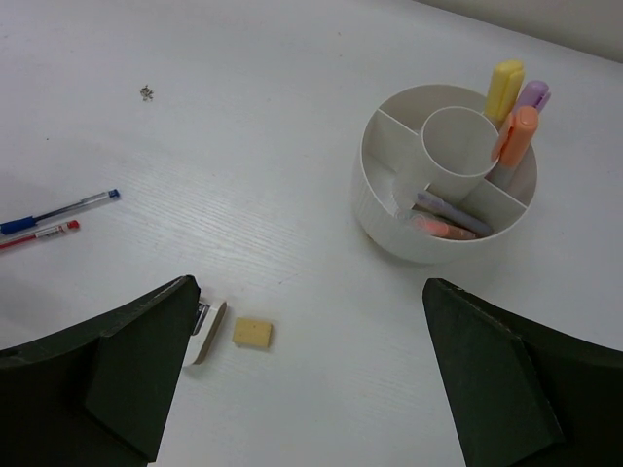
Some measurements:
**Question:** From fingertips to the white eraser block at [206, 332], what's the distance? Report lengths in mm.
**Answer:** 209

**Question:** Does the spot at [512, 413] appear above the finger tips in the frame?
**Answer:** no

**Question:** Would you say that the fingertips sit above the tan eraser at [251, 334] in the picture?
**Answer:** yes

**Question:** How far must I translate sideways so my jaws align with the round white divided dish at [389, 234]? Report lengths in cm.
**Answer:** right 7

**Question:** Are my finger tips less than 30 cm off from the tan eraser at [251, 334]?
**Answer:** yes

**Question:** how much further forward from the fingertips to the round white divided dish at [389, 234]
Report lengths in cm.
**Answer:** 12

